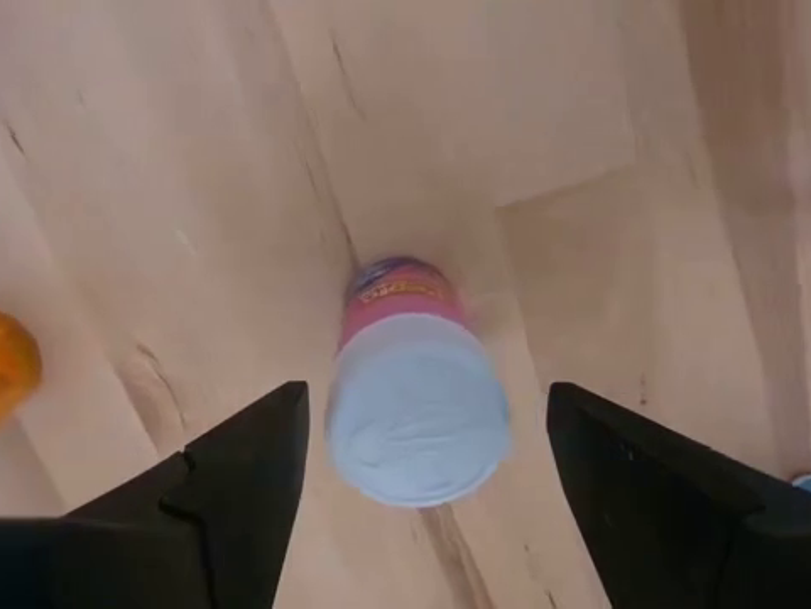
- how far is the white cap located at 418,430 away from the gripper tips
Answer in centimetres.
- Approximately 0.7cm.
